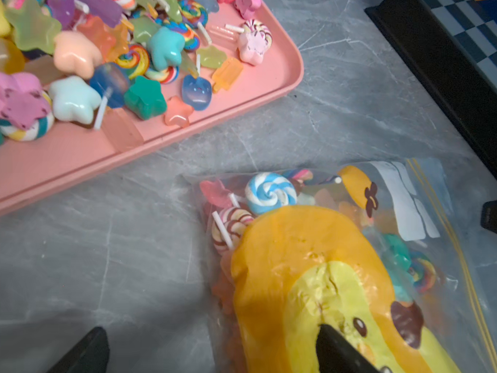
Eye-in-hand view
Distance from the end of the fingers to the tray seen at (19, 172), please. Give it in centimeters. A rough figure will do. About 11 cm
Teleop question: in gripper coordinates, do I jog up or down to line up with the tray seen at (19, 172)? Up
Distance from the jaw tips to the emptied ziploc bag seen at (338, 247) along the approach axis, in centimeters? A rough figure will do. About 3 cm
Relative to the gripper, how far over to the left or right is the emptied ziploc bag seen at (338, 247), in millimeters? Right 57 mm
